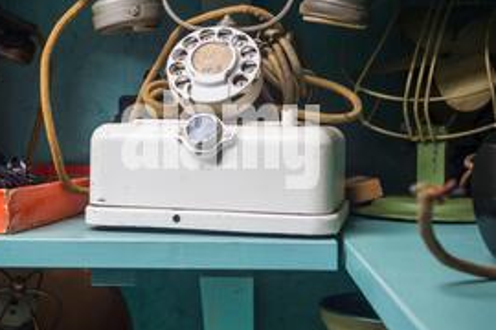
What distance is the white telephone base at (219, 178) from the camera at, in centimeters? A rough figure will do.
99 centimeters
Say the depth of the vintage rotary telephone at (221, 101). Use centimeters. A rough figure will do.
103 centimeters
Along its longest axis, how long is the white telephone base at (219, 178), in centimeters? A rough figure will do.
21 centimeters
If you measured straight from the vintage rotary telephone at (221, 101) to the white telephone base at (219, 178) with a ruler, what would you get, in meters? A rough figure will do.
0.08 meters
